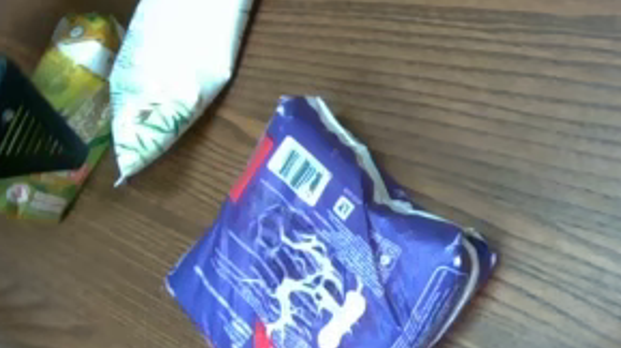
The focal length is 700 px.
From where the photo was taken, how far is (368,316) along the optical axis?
0.993ft

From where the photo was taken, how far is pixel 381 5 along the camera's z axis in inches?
15.55

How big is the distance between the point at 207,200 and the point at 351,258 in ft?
0.484

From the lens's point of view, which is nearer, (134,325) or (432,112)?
(432,112)

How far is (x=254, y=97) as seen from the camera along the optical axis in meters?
0.426

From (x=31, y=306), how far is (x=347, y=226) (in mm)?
284

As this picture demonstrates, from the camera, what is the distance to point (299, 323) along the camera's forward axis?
1.032ft

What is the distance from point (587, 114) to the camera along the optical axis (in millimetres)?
330

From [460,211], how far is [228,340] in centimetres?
13.3

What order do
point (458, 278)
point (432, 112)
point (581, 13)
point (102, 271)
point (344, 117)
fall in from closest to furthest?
point (458, 278), point (581, 13), point (432, 112), point (344, 117), point (102, 271)

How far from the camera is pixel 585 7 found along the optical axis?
0.340 metres

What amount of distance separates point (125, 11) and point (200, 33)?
103 mm

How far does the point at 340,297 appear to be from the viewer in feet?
1.015

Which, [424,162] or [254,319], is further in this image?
[424,162]

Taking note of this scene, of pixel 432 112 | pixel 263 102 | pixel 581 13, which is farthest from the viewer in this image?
pixel 263 102

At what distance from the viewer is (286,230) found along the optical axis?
332 millimetres

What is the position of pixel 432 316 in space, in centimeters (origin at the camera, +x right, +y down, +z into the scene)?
(5.4, 6.3, 30.1)

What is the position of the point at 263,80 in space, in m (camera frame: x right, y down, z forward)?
(-0.028, -0.055, 0.426)

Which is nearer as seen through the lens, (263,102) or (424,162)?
(424,162)

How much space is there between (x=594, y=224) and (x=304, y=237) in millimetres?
136

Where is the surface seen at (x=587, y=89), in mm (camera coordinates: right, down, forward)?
(134, -41, 333)

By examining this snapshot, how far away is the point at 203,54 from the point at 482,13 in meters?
0.161

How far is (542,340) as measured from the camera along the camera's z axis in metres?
0.323
